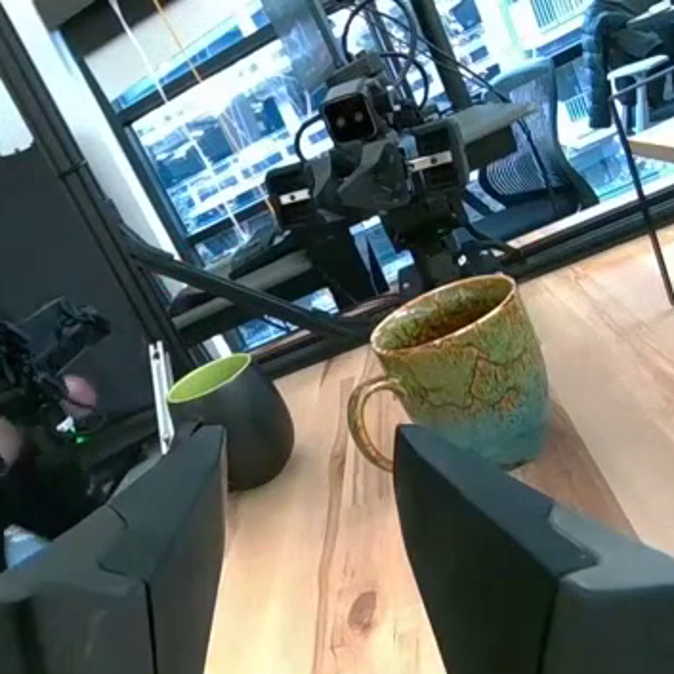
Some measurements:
To get my fingers lined up with the handle, which way and how far do I move sideways? (Unit: inches) 2.6 to the right
how far away is the mug at <453, 344> from the camera in this shot
(Unit: inches) Just the number. 14.6
Along the gripper's pointing direction, would the handle lie beyond a 5in advance? Yes.
Is the mug at <453, 344> found on the right side of the jaws from the camera's view? Yes.
